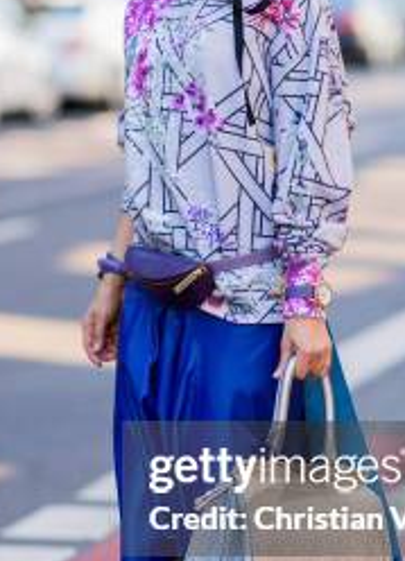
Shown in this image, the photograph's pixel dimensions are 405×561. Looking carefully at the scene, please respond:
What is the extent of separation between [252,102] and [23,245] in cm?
1295

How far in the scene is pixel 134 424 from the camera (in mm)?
5255

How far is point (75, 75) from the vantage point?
35.5 meters

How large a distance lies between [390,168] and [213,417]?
20293 mm

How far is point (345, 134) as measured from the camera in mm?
5175

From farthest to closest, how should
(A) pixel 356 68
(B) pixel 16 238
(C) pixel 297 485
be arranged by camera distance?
(A) pixel 356 68 > (B) pixel 16 238 > (C) pixel 297 485

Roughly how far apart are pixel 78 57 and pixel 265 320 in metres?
30.5

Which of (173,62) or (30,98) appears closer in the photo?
(173,62)

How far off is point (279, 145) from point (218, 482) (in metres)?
0.57

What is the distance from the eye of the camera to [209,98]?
5.15m

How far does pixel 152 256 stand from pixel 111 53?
31.0 metres

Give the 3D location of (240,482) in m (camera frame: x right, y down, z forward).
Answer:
(0.06, 0.33, 5.03)

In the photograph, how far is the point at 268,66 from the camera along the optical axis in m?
5.16

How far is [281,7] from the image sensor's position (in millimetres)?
5130

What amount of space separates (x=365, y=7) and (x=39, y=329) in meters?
42.9

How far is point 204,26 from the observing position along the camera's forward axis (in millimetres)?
5145

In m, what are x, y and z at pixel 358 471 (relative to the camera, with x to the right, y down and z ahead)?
(0.26, 0.32, 5.10)

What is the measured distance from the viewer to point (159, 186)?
5225mm

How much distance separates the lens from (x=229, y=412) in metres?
5.16

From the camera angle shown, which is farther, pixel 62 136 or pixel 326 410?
pixel 62 136

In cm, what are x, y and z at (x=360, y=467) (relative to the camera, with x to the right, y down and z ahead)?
(26, 31, 511)

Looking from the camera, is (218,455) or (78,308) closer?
(218,455)

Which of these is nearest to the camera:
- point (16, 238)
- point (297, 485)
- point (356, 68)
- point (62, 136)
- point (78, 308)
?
point (297, 485)
